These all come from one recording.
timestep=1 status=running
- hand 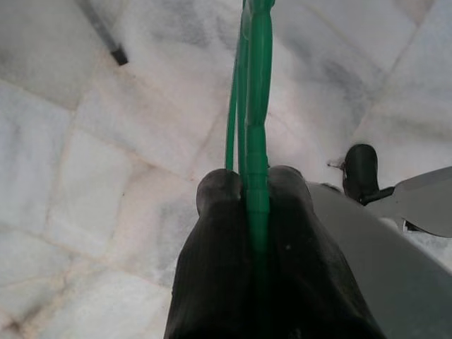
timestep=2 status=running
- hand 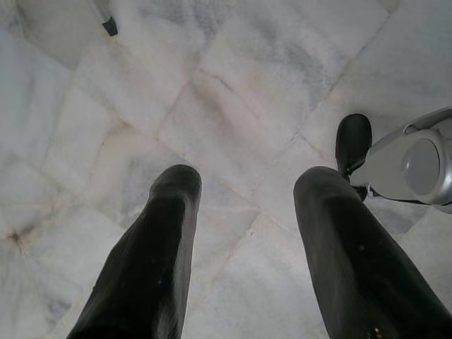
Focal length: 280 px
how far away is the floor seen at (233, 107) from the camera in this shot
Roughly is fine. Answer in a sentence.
The picture puts the floor seen at (233, 107) at a depth of 0.63 m.
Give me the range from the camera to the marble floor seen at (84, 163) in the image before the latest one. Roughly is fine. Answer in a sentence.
Along the camera's viewing axis, the marble floor seen at (84, 163) in the image before the latest one is 0.60 m out.
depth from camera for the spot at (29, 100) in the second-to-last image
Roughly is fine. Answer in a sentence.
In camera coordinates, the spot at (29, 100) in the second-to-last image has a depth of 0.58 m.
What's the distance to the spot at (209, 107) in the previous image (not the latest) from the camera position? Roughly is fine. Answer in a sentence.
Looking through the camera, the spot at (209, 107) in the previous image (not the latest) is about 0.59 m away.
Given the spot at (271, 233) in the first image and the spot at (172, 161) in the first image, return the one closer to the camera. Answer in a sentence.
Depth-wise, of the spot at (271, 233) in the first image and the spot at (172, 161) in the first image, the nearer is the spot at (271, 233) in the first image.
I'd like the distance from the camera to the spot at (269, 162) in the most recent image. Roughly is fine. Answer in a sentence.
In camera coordinates, the spot at (269, 162) in the most recent image has a depth of 0.63 m.
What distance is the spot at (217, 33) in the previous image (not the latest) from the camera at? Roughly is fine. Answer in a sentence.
The distance from the camera to the spot at (217, 33) in the previous image (not the latest) is 0.57 m.
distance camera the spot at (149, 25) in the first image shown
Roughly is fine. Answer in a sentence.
The estimated depth of the spot at (149, 25) in the first image shown from the camera is 0.56 m.
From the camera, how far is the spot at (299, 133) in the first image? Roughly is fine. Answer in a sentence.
The scene depth at the spot at (299, 133) in the first image is 0.60 m.
